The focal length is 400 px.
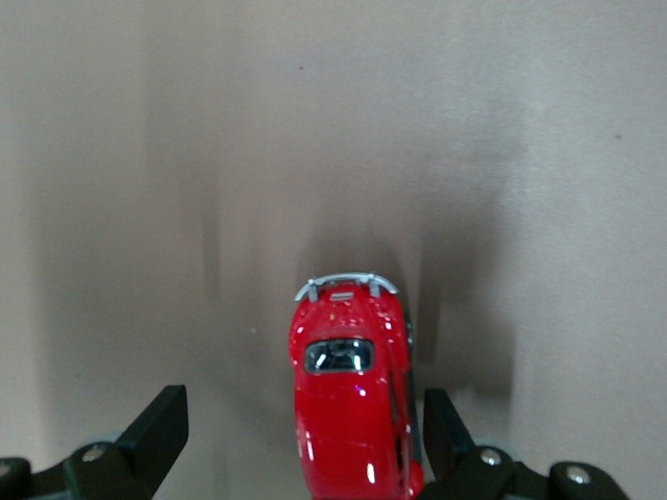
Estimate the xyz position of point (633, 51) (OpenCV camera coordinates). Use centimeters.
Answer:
(9.7, -6.5, 13.0)

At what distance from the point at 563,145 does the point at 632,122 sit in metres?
0.022

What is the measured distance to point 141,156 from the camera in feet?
0.567

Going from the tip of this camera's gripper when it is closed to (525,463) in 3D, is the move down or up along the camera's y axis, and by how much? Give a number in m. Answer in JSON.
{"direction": "down", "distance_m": 0.022}

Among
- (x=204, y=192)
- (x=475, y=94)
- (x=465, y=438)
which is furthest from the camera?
(x=204, y=192)

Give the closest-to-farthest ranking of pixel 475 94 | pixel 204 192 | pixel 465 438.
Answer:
1. pixel 465 438
2. pixel 475 94
3. pixel 204 192

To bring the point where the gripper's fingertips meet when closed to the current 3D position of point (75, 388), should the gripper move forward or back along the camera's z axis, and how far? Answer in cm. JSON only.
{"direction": "forward", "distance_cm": 3.2}

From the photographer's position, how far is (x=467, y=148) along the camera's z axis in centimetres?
14.5

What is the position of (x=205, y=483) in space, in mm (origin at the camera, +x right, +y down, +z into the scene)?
(-61, 109, 187)

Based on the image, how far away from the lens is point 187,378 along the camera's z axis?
0.597 feet

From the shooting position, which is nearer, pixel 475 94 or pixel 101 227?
pixel 475 94

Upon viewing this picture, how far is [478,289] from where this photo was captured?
150mm

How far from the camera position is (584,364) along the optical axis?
14.5 centimetres

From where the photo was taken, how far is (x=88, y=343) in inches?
7.53

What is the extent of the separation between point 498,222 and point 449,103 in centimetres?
4.6

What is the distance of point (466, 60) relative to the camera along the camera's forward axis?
141 mm

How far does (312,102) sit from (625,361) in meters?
0.149

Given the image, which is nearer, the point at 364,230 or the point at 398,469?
the point at 398,469

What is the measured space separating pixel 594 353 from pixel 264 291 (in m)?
0.127

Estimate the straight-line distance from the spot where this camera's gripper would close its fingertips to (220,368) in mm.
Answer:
43

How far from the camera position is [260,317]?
0.170 metres

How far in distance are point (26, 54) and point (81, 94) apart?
0.033 m

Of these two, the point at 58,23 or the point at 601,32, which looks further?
the point at 58,23

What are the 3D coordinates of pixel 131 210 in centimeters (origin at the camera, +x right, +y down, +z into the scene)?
(-9.0, -1.8, 17.7)

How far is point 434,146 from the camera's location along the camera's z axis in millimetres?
147

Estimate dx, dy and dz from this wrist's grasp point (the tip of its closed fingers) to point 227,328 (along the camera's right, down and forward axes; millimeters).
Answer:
(-36, -26, 10)

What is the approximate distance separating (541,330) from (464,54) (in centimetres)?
10.3
